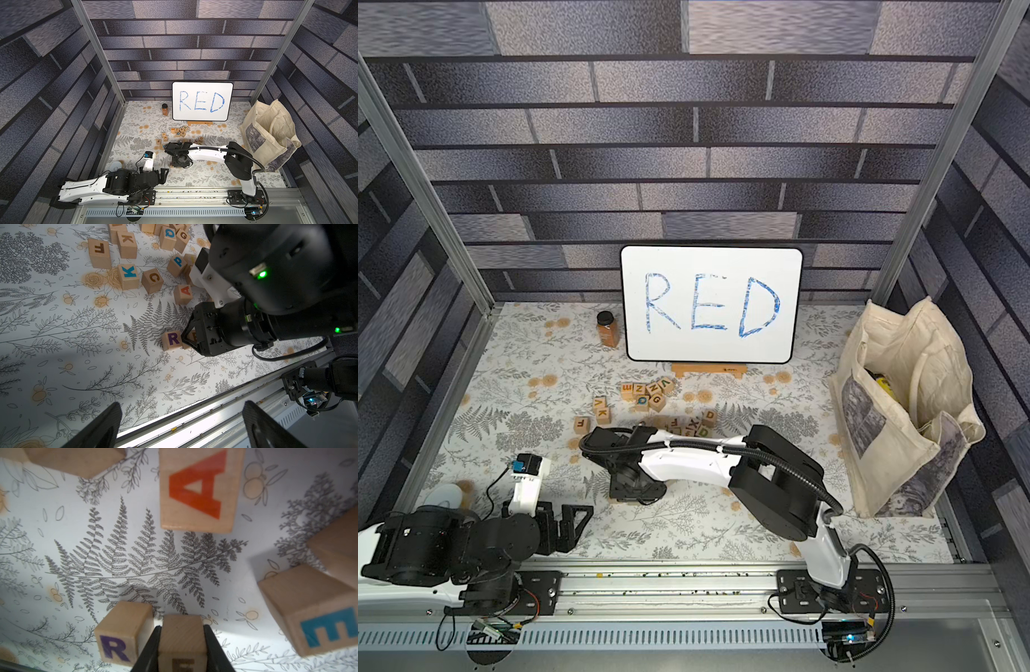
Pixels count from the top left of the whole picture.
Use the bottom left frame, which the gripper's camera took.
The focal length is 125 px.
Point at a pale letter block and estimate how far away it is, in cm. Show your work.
Location: (182, 639)
Opposite edges: (159, 643), (205, 643)
Size in the image = 205 - 159 = 46 px
Physical size: about 2.8 cm
Depth = focal length * physical size / size in the image = 125 * 2.8 / 46 = 7.6 cm
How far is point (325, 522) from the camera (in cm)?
6.8
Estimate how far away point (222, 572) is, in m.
0.087
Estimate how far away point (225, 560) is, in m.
0.084
